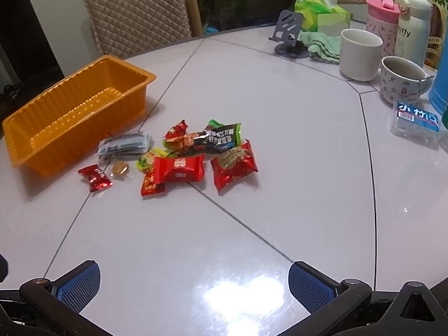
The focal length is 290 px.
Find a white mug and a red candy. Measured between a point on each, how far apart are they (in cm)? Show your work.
White mug: at (361, 47), depth ≈ 40.1 cm
Red candy: at (230, 166), depth ≈ 34.8 cm
Offset in the image plane ≈ 33.7 cm
Depth offset = 40.1 − 34.8 = 5.3 cm
Total distance = √(offset in the image plane² + depth offset²) = √(33.7² + 5.3²) = 34.1 cm
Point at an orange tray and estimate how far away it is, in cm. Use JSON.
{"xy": [99, 86], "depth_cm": 58.1}
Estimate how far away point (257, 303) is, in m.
0.270
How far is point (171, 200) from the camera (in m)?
0.371
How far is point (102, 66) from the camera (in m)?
0.565
